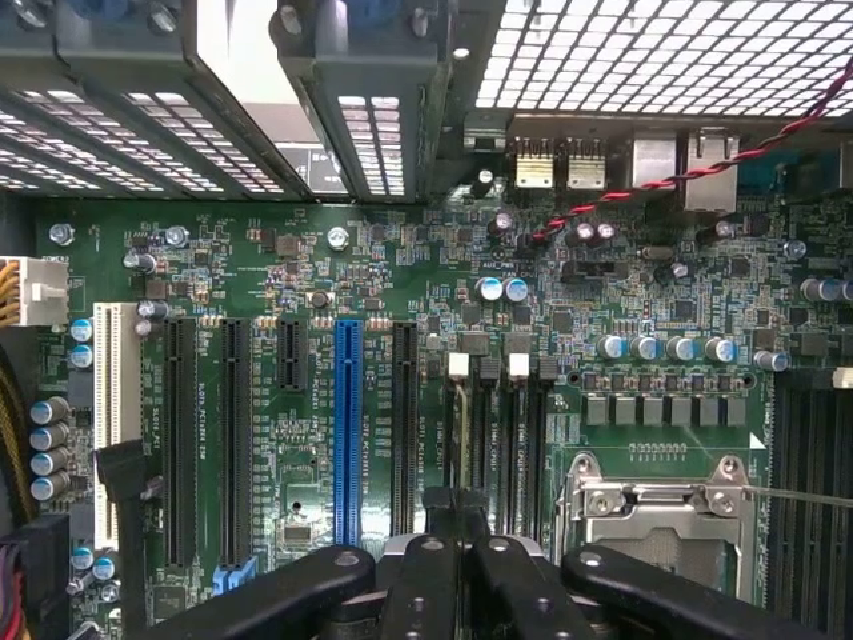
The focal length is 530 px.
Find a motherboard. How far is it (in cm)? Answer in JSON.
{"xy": [312, 366], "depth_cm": 19.5}
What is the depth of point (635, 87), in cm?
14.0
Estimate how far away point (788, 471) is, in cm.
19.8
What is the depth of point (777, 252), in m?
0.198
